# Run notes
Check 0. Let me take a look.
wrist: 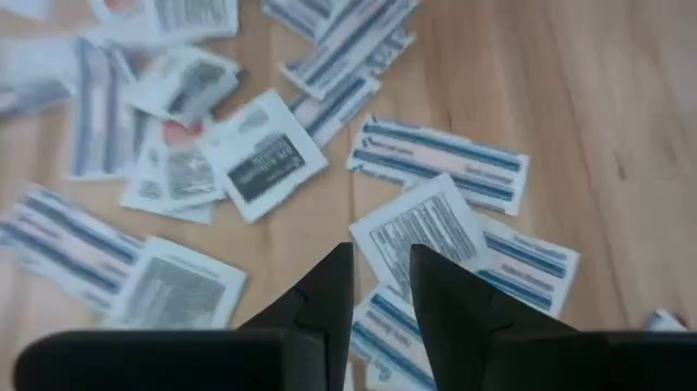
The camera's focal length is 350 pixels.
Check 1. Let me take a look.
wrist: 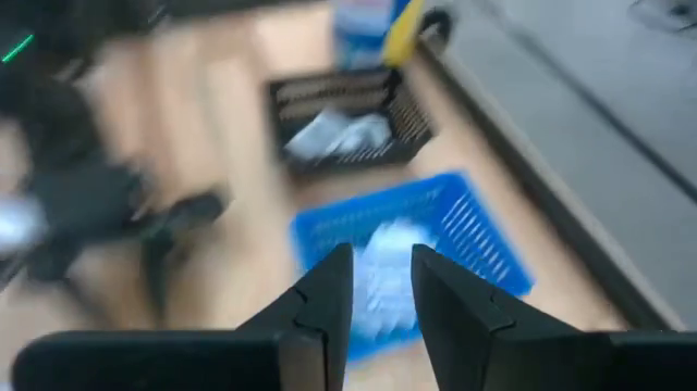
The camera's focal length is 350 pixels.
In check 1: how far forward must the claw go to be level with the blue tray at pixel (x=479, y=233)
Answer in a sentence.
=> Moving straight along its axis, the tool tip reaches the level of the blue tray at pixel (x=479, y=233) after 0.169 m.
